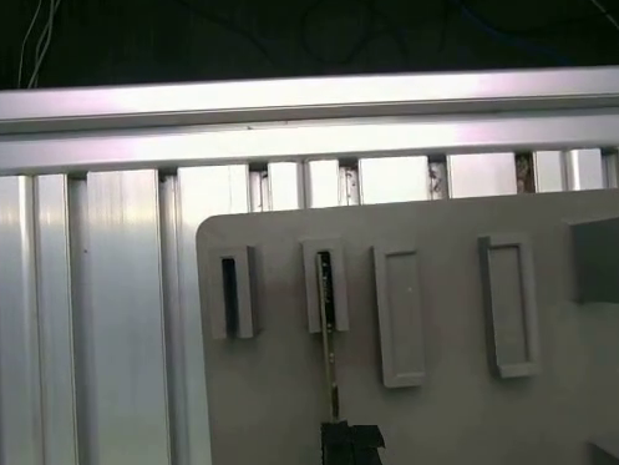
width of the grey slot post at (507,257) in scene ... 2.0 centimetres
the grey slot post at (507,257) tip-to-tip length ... 5.7 centimetres
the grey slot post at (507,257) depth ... 20.3 centimetres
